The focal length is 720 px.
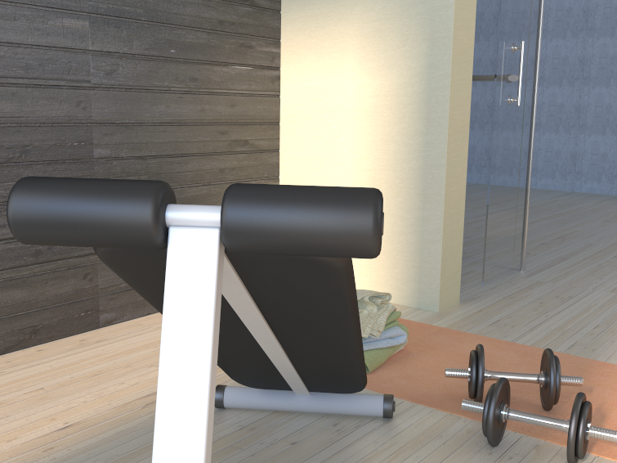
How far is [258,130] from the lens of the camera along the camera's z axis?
3.32 meters

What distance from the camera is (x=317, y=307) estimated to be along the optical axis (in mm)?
1140

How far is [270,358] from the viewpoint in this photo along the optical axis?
1.53 metres

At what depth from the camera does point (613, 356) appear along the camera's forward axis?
8.24ft

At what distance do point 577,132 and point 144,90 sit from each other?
6.07 meters

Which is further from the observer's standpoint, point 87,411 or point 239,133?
point 239,133

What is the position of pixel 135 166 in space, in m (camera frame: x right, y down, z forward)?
(-0.66, -0.25, 2.80)

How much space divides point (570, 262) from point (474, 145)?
0.88 meters

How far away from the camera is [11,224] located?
2.79ft

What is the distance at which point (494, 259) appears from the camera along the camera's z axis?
3518 millimetres

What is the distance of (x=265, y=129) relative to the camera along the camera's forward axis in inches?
132

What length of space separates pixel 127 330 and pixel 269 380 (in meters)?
1.07

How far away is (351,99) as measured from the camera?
317cm

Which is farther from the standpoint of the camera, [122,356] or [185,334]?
[122,356]

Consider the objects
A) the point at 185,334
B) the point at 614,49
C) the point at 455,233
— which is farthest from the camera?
the point at 614,49

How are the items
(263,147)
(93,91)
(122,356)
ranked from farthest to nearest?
(263,147)
(93,91)
(122,356)

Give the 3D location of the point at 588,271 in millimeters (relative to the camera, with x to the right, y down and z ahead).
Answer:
(1521, 215, 3875)

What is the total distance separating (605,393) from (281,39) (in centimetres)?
210

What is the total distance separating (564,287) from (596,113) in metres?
4.70

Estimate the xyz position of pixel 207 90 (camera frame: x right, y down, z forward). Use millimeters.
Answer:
(-418, -587, 3047)

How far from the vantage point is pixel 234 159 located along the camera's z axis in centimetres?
322

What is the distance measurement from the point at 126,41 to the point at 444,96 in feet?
4.07

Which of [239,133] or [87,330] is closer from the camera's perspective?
[87,330]
